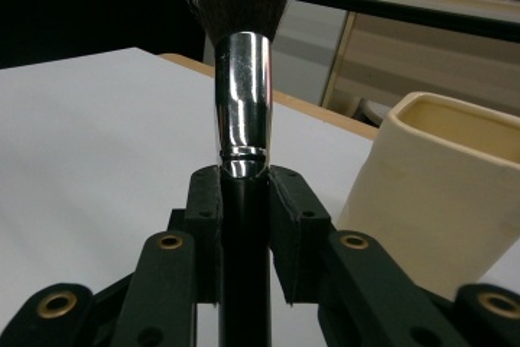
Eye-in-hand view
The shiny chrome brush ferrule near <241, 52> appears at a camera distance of 3 in.
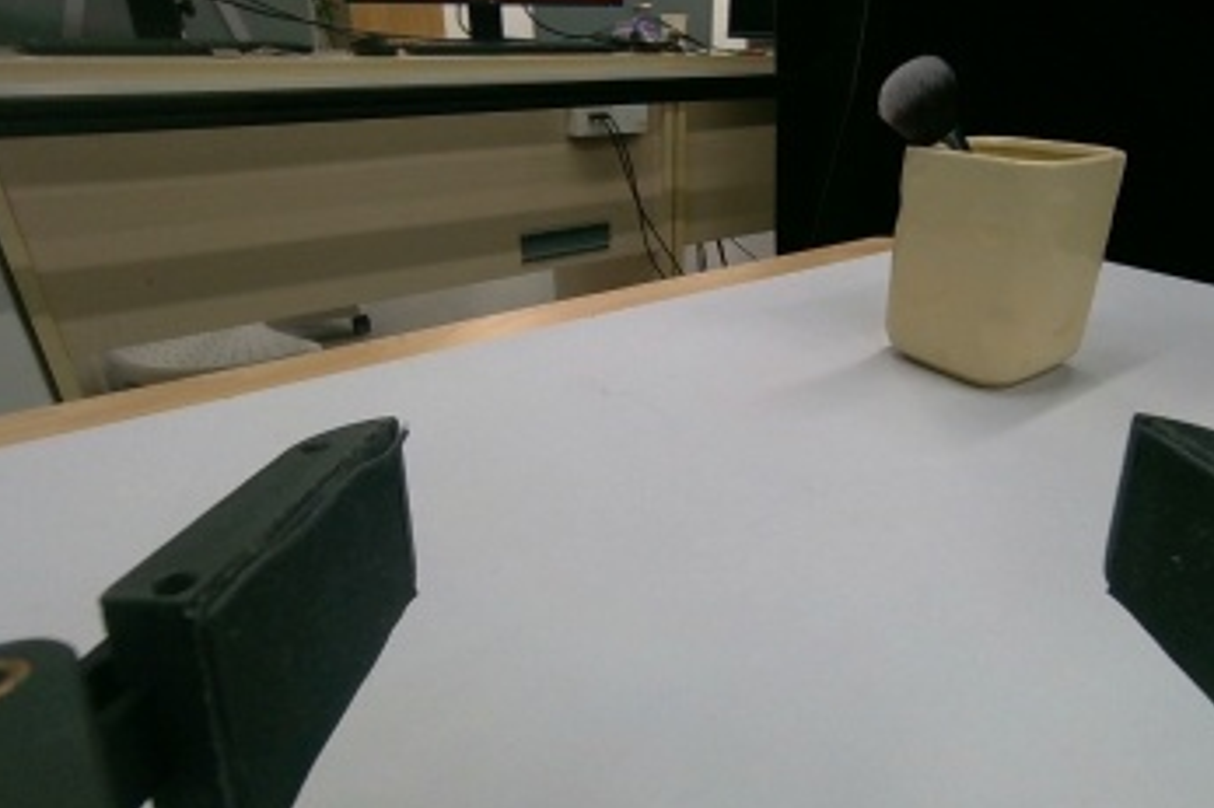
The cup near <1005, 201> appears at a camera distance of 13 in.
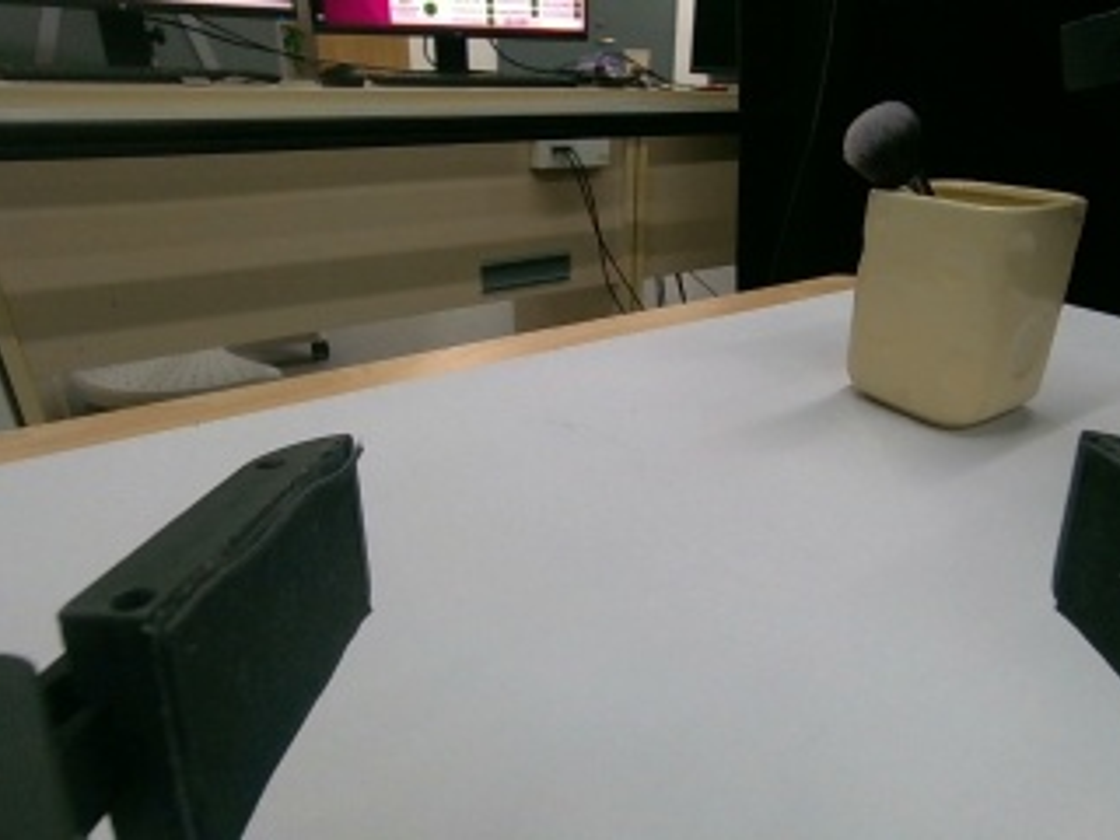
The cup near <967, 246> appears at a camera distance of 13 in.
